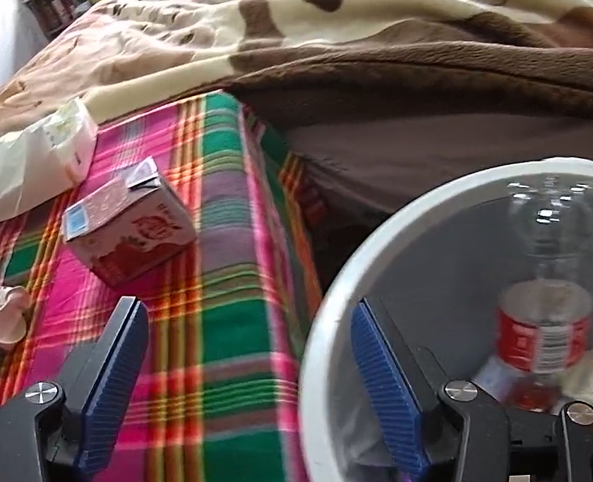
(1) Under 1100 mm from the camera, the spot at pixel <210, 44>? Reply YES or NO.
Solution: YES
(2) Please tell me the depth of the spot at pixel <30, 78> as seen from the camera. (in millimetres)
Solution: About 824 mm.
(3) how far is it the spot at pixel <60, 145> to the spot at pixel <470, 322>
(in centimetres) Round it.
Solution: It comes to 36 cm.
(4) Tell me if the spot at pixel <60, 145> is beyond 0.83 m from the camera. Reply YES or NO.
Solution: NO
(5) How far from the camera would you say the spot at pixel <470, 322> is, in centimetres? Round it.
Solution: About 27 cm.
